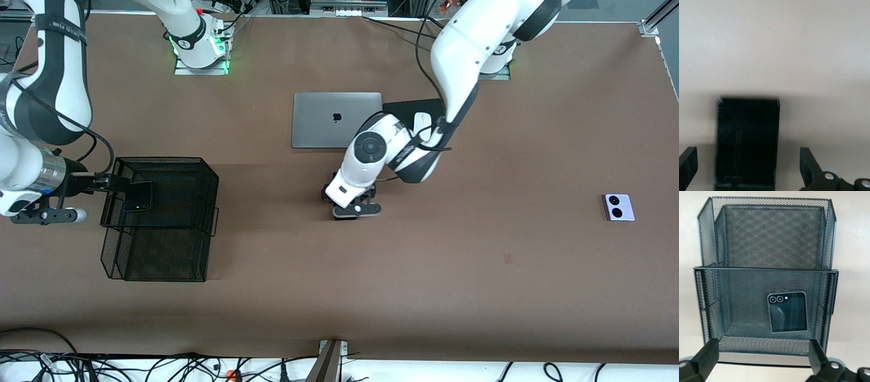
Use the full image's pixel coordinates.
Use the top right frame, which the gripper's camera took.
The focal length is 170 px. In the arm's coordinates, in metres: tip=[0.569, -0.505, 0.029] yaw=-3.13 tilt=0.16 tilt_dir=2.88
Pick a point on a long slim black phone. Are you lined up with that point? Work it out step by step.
Long slim black phone: pixel (747, 142)
Where the gripper would land: (747, 143)
Offset right in the picture ≈ 0.000 m
Offset up in the picture ≈ 0.001 m
Picture right, in the arm's axes = (cos(yaw), sin(yaw)) = (cos(-3.13), sin(-3.13)) = (-1.000, -0.012)
Picture up, in the arm's axes = (-sin(yaw), cos(yaw)) = (0.012, -1.000)
Move = offset right × picture right + offset up × picture up = 0.000 × (-1.000, -0.012) + 0.001 × (0.012, -1.000) = (0.000, -0.001) m
New position = tip + move = (0.569, -0.505) + (0.000, -0.001) = (0.569, -0.506) m
Length of the move = √(0.000² + (-0.001)²) = 0.001 m
Lined up (within 0.02 m)? 0.001 < 0.02, so yes
